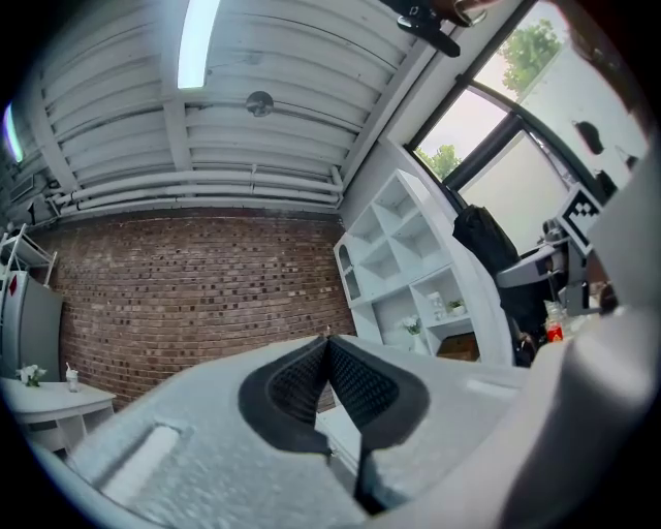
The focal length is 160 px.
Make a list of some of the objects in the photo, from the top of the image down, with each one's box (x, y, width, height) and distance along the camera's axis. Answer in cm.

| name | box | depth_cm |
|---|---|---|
| white metal rack | [335, 170, 138, 184] | 127.5 |
| white shelf | [373, 178, 45, 57] | 111.1 |
| white shelf | [347, 207, 38, 56] | 145.4 |
| white shelf | [391, 212, 57, 68] | 100.2 |
| white shelf | [356, 240, 46, 60] | 132.8 |
| green potted plant | [448, 300, 18, 17] | 58.7 |
| white shelf | [424, 313, 47, 16] | 59.3 |
| white flower bouquet | [402, 315, 18, 21] | 81.3 |
| white shelf | [426, 318, 47, 37] | 71.9 |

